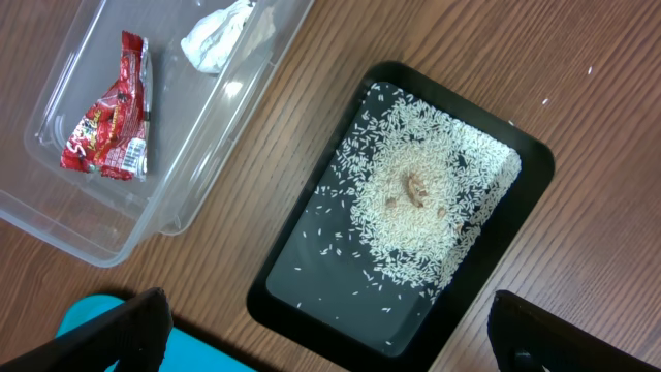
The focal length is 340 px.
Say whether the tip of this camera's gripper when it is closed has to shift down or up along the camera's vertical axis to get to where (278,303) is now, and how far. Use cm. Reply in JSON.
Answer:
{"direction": "down", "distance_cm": 9.1}

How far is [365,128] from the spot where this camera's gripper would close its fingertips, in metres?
0.252

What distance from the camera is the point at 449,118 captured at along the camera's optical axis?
1.059 feet

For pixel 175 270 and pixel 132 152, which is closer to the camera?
pixel 132 152

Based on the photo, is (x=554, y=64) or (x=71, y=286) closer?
(x=554, y=64)

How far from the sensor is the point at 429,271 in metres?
0.344

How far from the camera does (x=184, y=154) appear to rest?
0.244 m

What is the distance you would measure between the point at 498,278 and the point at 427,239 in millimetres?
87

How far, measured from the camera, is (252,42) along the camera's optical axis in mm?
298

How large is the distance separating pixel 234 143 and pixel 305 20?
137mm

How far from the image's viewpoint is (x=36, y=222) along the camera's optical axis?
9.79 inches

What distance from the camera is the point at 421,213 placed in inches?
13.24

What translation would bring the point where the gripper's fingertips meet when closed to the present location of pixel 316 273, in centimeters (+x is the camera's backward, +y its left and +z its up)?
(-25.5, 1.1, -5.8)

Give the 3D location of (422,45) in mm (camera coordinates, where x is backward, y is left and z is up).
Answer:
(-318, -91, 132)

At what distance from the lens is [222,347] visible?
36.9 cm

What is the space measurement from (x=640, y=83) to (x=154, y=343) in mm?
432

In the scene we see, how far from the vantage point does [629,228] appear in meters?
0.333

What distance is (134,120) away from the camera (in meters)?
0.311

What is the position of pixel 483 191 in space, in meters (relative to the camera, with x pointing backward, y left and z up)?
(-0.331, -0.155, -0.007)

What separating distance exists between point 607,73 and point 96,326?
0.420m

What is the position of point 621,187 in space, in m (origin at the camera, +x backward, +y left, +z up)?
(-0.327, -0.290, -0.003)

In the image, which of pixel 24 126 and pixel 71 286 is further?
pixel 71 286

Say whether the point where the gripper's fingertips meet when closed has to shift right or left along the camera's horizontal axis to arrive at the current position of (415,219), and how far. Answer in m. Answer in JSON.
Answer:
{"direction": "right", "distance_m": 0.089}

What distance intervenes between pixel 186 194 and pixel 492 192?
302 mm

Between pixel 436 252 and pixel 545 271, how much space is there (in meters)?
0.116
